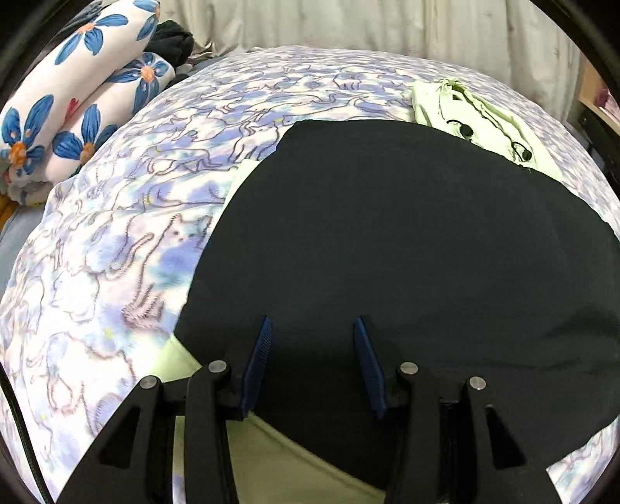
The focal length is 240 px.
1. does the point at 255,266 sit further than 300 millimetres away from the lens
no
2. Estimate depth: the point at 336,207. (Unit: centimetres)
Roughly 15.2 centimetres from the viewpoint.
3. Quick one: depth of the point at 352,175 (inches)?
It's roughly 6.5 inches from the lens.
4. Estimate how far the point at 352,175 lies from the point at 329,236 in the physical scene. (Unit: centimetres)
About 5.7 centimetres, straight-line.
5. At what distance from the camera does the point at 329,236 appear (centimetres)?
14.1 centimetres from the camera.
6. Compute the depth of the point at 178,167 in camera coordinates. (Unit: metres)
It's about 0.234 metres away.
